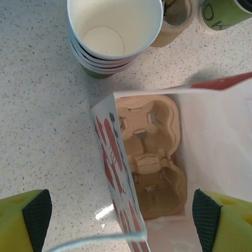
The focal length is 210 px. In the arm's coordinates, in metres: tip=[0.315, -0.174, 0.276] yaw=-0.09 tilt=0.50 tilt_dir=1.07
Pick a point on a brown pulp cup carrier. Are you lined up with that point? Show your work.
Brown pulp cup carrier: pixel (153, 158)
Spot straight below the gripper: (90, 143)
Gap right in the image ≈ 0.088 m
Gap up in the image ≈ -0.016 m
Image right, in the arm's axes = (cos(yaw), sin(yaw)) = (cos(-0.09), sin(-0.09)) = (0.996, -0.090)
Image up, in the arm's axes = (-sin(yaw), cos(yaw)) = (0.090, 0.996)
Move = gap right × image right + gap up × image up = 0.088 × (0.996, -0.090) + (-0.016) × (0.090, 0.996) = (0.086, -0.024) m
New position = tip + move = (0.315, -0.174) + (0.086, -0.024) = (0.401, -0.198) m
Distance to move = √(0.086² + (-0.024)²) = 0.089 m
Lined up (within 0.02 m)? 0.089 ≥ 0.02, so no
